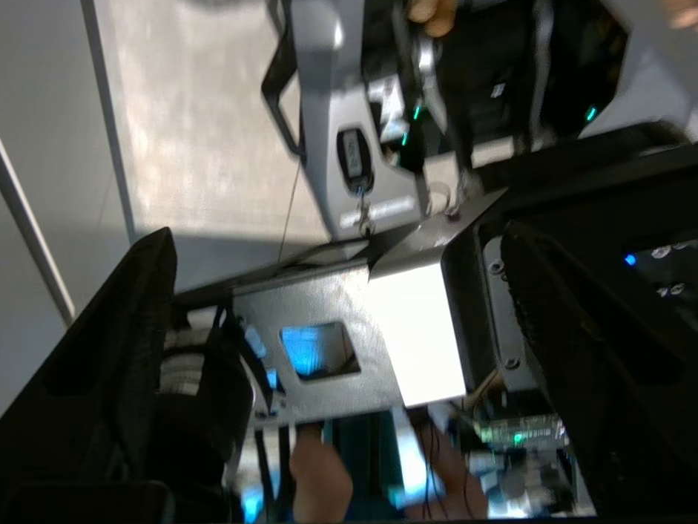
- depth to pixel (230, 418) (centimeters): 33.8
- pixel (306, 316) camera range (centimeters): 36.5
- distance camera to pixel (469, 366) (centimeters): 37.5
- pixel (355, 299) camera depth (centimeters): 35.3
- range pixel (270, 299) to pixel (345, 358) (centimeters): 7.8
- pixel (345, 358) distance from viewpoint (centimeters): 38.4
